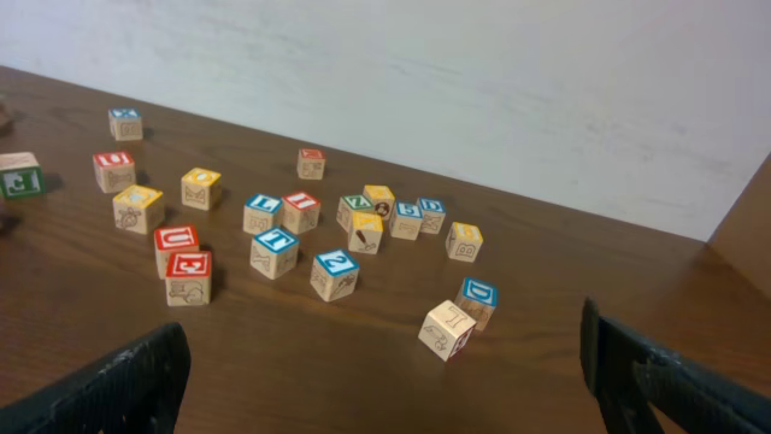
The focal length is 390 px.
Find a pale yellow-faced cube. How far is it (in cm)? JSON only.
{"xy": [201, 187], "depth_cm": 39.2}
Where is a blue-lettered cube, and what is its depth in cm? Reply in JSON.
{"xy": [274, 242], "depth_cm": 33.8}
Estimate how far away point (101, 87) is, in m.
0.60
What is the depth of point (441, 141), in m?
0.60
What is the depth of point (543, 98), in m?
0.56
